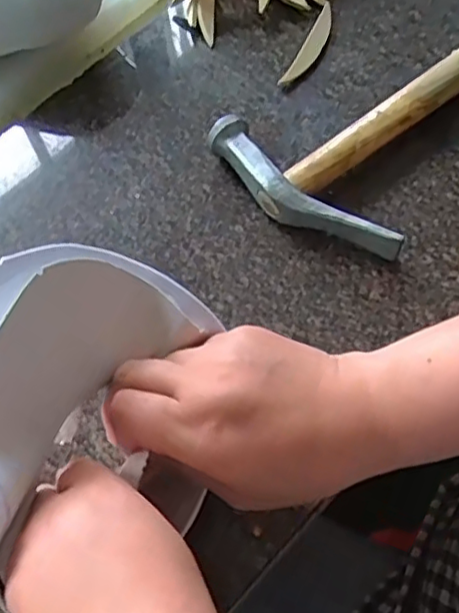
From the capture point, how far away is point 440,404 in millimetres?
265

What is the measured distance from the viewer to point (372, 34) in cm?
47.8

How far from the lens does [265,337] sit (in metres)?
0.288

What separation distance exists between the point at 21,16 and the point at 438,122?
297mm

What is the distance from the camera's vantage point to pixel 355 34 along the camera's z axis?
0.481 m

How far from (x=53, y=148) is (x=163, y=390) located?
0.841 feet

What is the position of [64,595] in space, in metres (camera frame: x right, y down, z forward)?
(-0.057, 0.099, 0.213)

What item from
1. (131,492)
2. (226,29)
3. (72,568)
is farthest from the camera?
(226,29)

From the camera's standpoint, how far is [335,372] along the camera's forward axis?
282mm

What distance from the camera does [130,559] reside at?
22.1 cm

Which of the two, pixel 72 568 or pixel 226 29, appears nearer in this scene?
pixel 72 568

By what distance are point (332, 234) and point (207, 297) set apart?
0.087 m

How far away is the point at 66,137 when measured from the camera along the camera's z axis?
45.4cm

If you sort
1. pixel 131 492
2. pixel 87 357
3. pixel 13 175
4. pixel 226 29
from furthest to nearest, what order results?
pixel 226 29, pixel 13 175, pixel 87 357, pixel 131 492

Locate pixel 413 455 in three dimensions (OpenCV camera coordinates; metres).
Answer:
(0.080, 0.065, 0.276)

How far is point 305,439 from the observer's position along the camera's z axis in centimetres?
26.1

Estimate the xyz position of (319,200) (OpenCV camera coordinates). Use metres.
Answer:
(0.054, -0.064, 0.385)

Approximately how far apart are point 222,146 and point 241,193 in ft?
0.108

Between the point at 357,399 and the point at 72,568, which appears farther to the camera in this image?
the point at 357,399

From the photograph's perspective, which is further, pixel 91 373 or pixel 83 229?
pixel 83 229

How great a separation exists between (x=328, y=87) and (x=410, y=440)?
0.284 m

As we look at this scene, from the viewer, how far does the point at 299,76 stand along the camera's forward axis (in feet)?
1.506

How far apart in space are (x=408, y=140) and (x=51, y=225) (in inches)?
9.67
